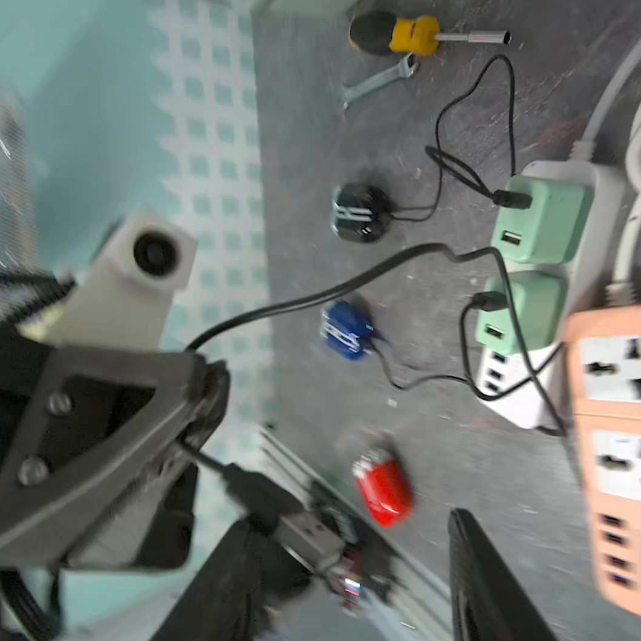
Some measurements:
Centering the tool tip on the orange power strip seen at (631, 376) calls for a sideways translation of 15.2cm right.
The remaining forward travel before the fingers are even with the orange power strip seen at (631, 376) is 12.3cm.
